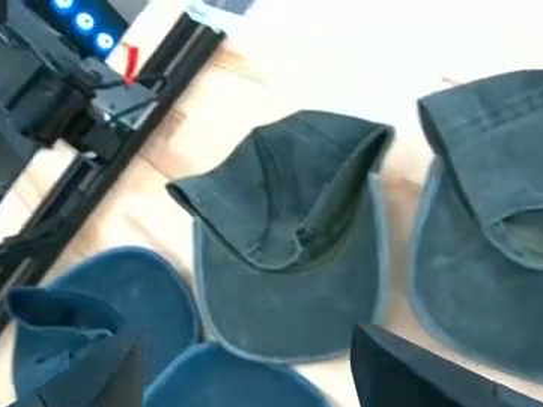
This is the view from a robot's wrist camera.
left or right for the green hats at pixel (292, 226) Right.
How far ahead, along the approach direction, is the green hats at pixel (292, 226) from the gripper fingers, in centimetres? About 32.6 cm.
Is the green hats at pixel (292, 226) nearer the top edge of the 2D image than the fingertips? Yes.
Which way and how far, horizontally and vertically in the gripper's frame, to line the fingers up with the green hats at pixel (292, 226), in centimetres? Right by 6.0 cm, then down by 6.2 cm.
